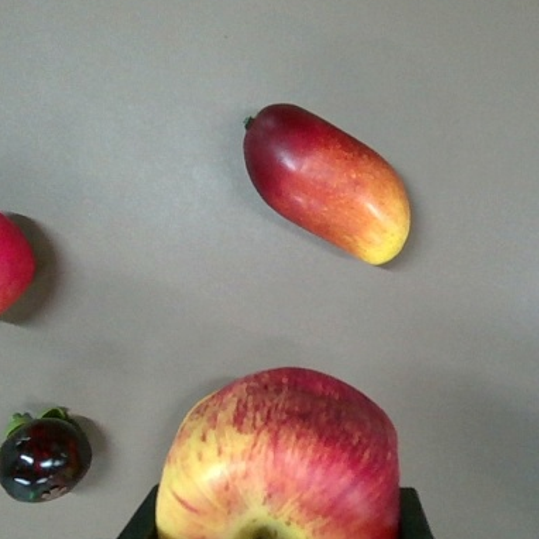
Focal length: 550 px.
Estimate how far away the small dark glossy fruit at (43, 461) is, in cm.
37.5
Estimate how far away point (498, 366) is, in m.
0.379
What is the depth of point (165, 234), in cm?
38.8
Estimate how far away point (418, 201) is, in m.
0.370
